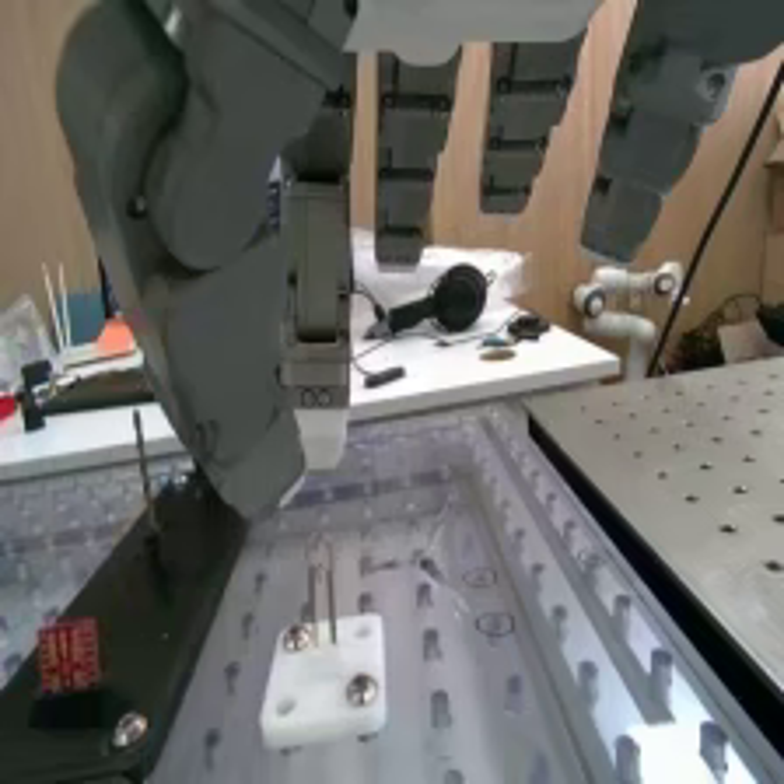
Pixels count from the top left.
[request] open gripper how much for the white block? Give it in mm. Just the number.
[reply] 39
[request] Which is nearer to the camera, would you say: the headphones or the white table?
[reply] white table
